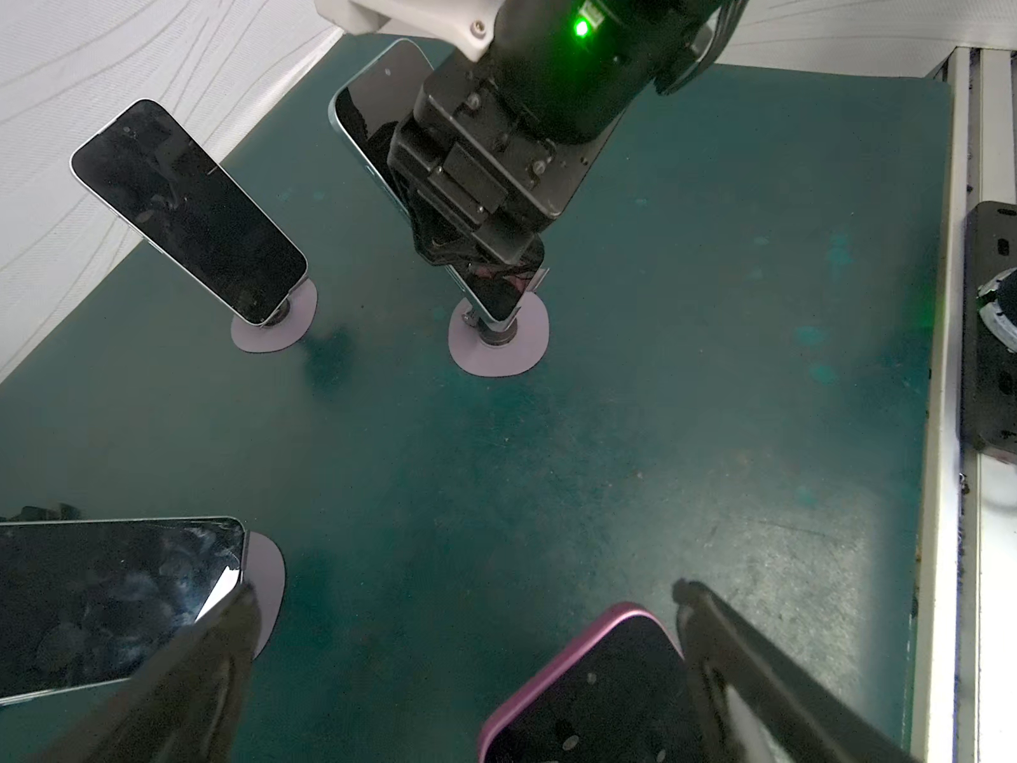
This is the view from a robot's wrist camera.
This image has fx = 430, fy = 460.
If the camera were centred on the long phone located at 141,165 and should pan to centre the pink phone located at 603,706, which pan direction would be an error, right or left? -> left
If the long phone located at 141,165 started tipping sideways toward the pink-cased phone located at 620,613, which side of the long phone located at 141,165, left or right as the camera sees it, would need a brace? -> right
If the pink-cased phone located at 620,613 were moved to exactly where the long phone located at 141,165 is, would it look smaller in the photo? -> yes
